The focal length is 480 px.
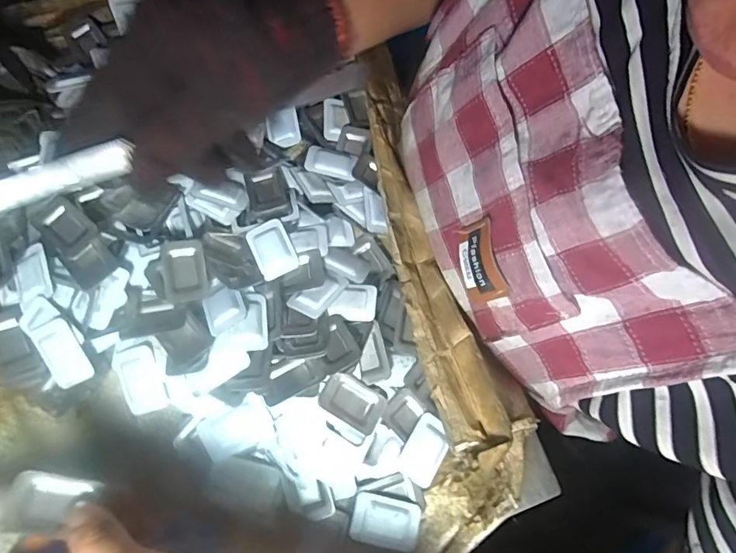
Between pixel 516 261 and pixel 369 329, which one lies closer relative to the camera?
pixel 516 261

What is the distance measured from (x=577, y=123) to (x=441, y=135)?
81mm

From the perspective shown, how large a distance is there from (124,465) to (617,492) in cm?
31.7

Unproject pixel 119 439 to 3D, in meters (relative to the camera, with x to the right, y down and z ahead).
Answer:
(-0.154, 0.101, 0.295)

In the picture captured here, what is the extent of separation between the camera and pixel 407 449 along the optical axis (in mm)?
298

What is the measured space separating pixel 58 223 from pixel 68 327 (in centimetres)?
7.0

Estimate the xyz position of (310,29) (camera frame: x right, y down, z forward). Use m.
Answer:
(-0.031, -0.134, 0.257)

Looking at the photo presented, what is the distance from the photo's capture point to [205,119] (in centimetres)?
24.0

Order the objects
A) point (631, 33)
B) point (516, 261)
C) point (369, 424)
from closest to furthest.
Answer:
point (631, 33)
point (516, 261)
point (369, 424)

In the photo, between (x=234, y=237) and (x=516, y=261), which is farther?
(x=234, y=237)

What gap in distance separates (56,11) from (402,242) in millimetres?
333

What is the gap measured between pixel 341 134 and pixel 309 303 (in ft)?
0.477

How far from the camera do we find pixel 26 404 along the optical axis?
28.8 cm

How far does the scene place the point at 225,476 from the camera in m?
0.282

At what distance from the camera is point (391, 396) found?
1.008ft

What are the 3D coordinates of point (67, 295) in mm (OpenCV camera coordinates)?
(-185, 12, 293)

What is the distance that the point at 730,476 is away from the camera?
0.186 meters

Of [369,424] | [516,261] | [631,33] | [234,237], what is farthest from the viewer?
[234,237]

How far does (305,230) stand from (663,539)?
29.2 centimetres

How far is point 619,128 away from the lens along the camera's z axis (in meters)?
0.203

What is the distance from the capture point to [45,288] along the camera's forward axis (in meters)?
0.290

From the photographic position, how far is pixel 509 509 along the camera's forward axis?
0.285 metres

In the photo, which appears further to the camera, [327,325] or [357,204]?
[357,204]
